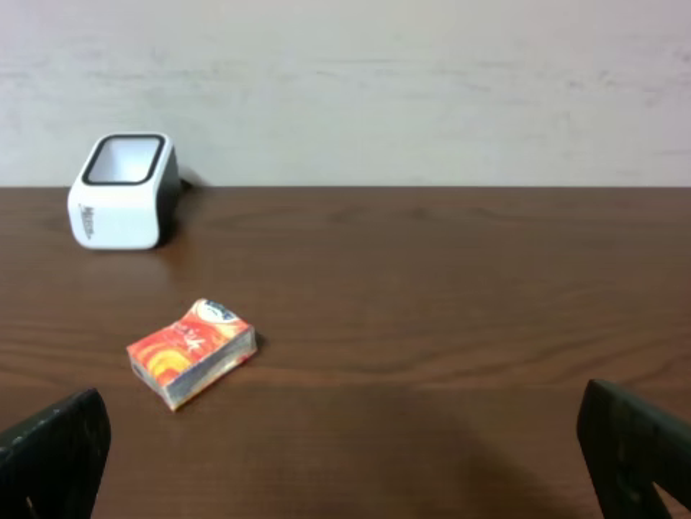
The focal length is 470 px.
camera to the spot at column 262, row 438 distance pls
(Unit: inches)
11.0 inches.

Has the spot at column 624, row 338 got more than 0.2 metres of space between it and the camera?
Yes.

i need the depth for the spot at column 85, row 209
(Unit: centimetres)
43.5 centimetres.

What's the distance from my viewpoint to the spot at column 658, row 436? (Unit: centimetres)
7.4 centimetres.

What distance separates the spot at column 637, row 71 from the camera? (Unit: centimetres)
53.0 centimetres.

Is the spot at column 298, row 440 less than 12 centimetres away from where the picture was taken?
No.

